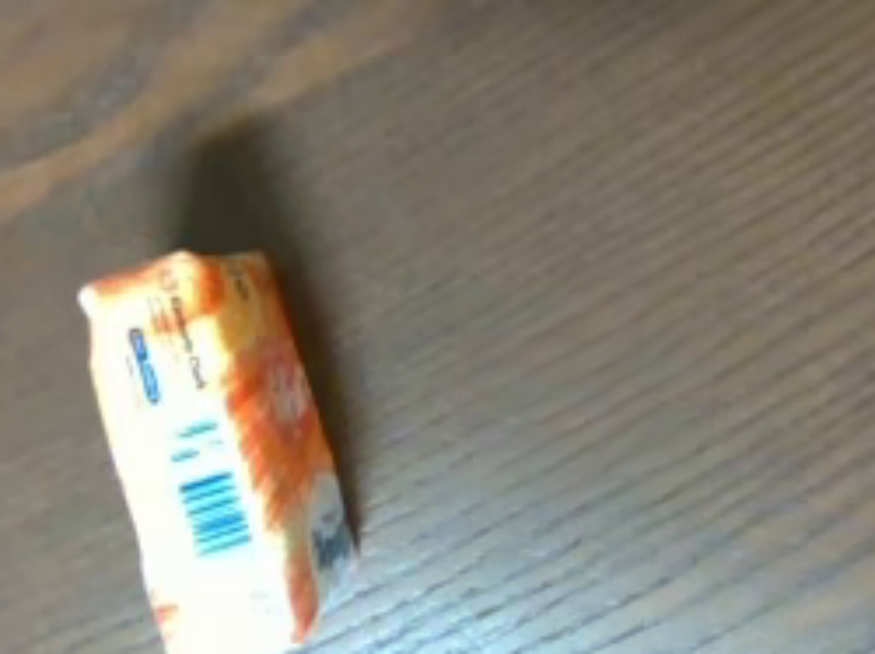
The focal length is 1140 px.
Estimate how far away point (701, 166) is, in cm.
25.0
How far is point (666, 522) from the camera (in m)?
0.249
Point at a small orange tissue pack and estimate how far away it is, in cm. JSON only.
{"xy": [218, 445], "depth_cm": 20.4}
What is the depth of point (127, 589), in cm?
25.8
